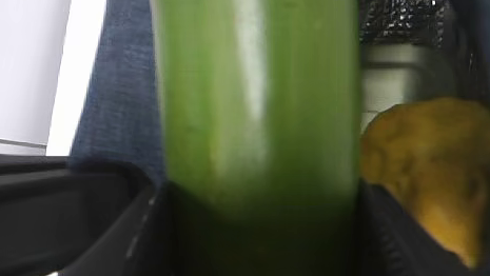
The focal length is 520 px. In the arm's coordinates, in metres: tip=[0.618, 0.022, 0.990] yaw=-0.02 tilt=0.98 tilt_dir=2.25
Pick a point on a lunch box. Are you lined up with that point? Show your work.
Lunch box: at (398, 77)
Where the gripper would land if lowered straight down: (264, 219)
Gap right in the picture ~ -0.030 m, ignoring height (the point only appears right of the landing spot because of the viewpoint)
Gap up in the picture ~ 0.074 m
Picture right, in the arm's axes = (cos(yaw), sin(yaw)) = (cos(-0.02), sin(-0.02)) = (1.000, -0.020)
Picture up, in the arm's axes = (-sin(yaw), cos(yaw)) = (0.020, 1.000)
Move = gap right * picture right + gap up * picture up = -0.030 * (1.000, -0.020) + 0.074 * (0.020, 1.000) = (-0.029, 0.075) m
Target = tip + move = (0.618, 0.022) + (-0.029, 0.075) = (0.589, 0.097) m
Length of the move = sqrt((-0.029)**2 + 0.075**2) = 0.080 m
Lined up (within 0.02 m)? 0.080 >= 0.02, so no
